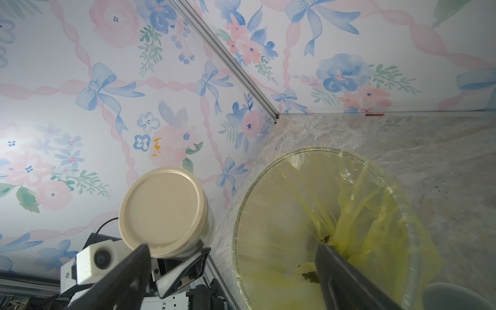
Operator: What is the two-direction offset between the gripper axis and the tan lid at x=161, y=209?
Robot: The gripper should go 7.2 cm to the left and 2.8 cm down.
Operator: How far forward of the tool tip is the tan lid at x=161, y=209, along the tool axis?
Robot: 6.2 cm ahead.
